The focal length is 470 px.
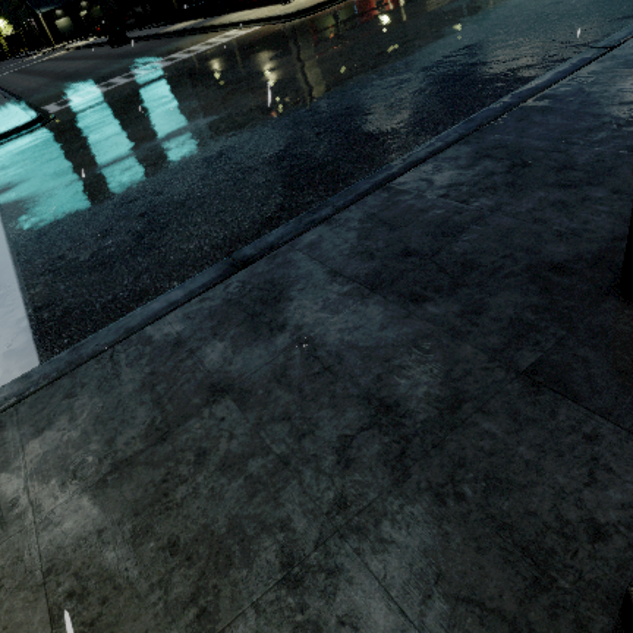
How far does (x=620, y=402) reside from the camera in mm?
2601

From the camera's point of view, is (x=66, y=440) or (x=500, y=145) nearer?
(x=66, y=440)

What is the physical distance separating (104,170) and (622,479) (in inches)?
380

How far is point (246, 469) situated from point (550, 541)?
151cm

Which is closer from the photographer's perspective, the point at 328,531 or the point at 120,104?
the point at 328,531

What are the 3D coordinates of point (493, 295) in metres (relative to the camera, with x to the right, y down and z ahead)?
(1.21, -0.16, 3.40)

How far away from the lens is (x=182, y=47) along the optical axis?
22988 mm

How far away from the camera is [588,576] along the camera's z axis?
81.2 inches

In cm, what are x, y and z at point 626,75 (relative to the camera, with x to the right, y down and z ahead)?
(363, -287, 574)

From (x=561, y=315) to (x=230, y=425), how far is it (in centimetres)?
220

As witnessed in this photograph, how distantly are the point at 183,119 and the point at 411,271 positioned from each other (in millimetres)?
9159

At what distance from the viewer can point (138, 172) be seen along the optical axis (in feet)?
27.8

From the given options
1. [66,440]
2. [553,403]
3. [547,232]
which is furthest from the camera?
[547,232]

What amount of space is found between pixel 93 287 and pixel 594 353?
4991 mm

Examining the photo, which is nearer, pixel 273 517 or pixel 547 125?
pixel 273 517

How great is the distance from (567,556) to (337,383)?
1.43 meters

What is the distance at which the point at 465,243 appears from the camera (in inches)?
155

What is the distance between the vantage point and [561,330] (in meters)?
3.04

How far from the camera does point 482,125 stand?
18.4 ft

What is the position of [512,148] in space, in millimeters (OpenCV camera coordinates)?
(2015, -1770, 5004)

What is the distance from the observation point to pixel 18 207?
8656mm

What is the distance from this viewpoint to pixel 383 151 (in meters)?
6.42

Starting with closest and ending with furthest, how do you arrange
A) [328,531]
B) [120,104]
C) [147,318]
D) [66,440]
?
[328,531], [66,440], [147,318], [120,104]
